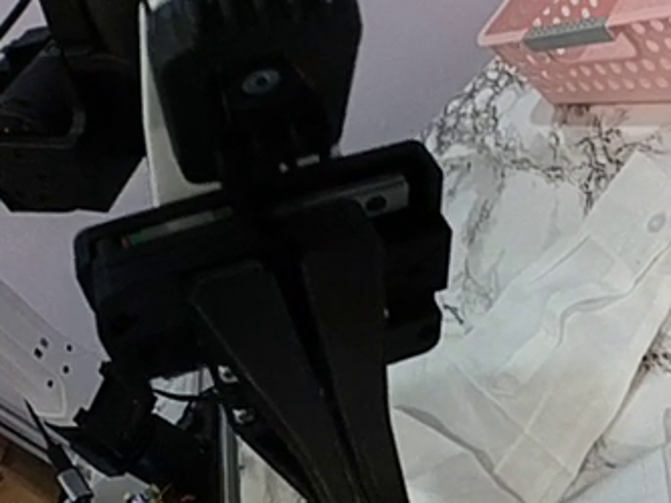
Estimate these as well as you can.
Input: Going by depth from the camera, is pixel 475,249 the nearer one relative to pixel 47,302? True or false?
Output: True.
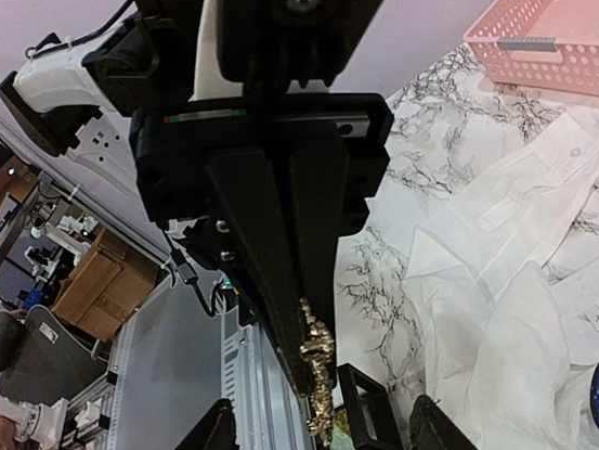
Input: Going by depth from the camera, is pixel 322,421 the nearer one relative to pixel 572,151? True or false?
Output: True.
